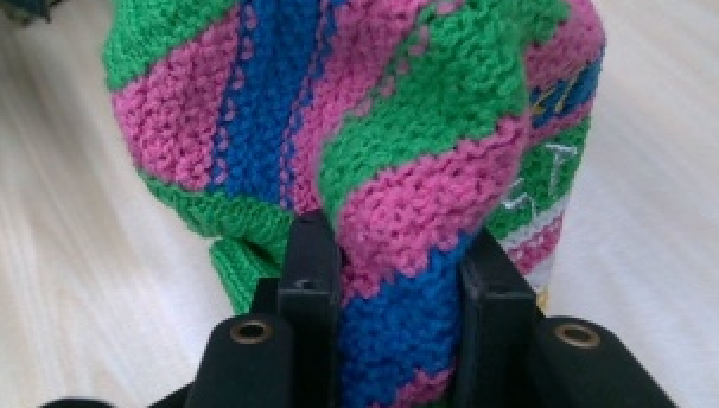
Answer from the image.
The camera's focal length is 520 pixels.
Tell me: the cloth seen at column 352, row 105 or the surface at column 613, row 262, which is nearer the camera?
=> The cloth seen at column 352, row 105
For this image, determine the depth of the surface at column 228, row 100.
=> 9.2 centimeters
What's the distance to the surface at column 276, row 34 from the camera position?
=> 8.4 centimeters
How far does the camera sit from the surface at column 473, row 338?
=> 7.4 centimeters
How much distance separates the camera from the surface at column 596, row 32?
=> 9.1 centimeters
How far from the camera would you say the surface at column 679, row 250 is?
=> 19.0 centimeters
